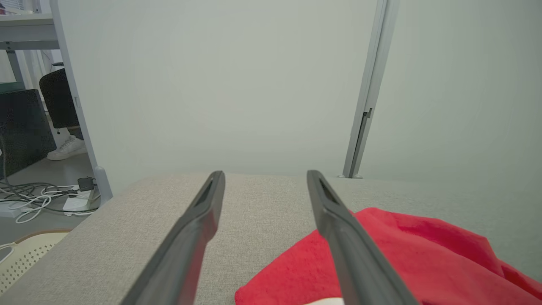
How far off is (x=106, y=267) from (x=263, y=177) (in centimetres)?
31.9

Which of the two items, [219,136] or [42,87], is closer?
[219,136]

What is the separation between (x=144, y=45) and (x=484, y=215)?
943mm

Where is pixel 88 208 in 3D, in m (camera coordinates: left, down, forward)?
(0.829, 0.277, 0.926)

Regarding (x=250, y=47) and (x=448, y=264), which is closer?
(x=448, y=264)

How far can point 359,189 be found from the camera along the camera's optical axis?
0.45m

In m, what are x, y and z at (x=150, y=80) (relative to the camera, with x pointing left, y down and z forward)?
(0.384, -0.220, 0.669)

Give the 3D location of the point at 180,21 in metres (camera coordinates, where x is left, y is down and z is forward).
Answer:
(0.265, -0.378, 0.609)

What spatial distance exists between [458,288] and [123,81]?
2.901 ft

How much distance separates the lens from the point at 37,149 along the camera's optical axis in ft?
4.46

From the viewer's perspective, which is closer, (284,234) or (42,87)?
(284,234)

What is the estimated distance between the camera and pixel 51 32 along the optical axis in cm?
60.2

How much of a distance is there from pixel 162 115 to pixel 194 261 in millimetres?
747

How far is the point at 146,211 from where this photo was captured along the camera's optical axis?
0.36 metres

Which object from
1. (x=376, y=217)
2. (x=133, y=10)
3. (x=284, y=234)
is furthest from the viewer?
(x=133, y=10)

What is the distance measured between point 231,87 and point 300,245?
0.56 m

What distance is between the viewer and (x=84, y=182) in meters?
1.04

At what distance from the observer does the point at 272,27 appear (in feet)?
2.03

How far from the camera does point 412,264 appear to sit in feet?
0.67

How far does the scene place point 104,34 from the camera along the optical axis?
2.011 feet

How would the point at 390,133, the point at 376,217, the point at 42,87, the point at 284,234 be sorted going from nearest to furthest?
the point at 376,217
the point at 284,234
the point at 390,133
the point at 42,87

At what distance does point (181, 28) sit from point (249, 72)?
9.38 inches

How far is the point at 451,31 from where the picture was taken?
24.45 inches
